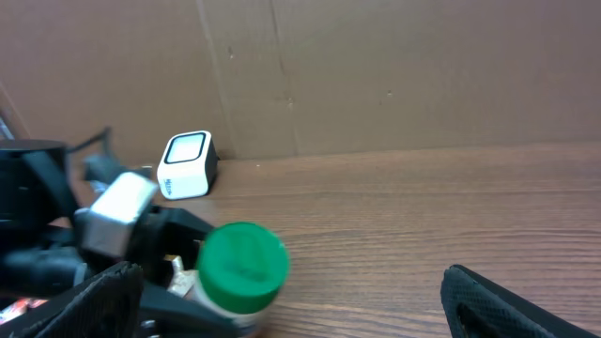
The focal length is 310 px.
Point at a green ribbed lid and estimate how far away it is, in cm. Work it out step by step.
Pixel: (242, 263)
Opposite edges: (222, 307), (261, 227)
Apparent size = √((261 − 222)² + (307 − 227)²) = 89 px
Physical size ≈ 6.5 cm
Distance = focal length × physical size / apparent size = 310 × 6.5 / 89 = 22.6 cm
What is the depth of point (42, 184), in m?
0.23
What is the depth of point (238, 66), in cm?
60.0
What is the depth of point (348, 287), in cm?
32.0
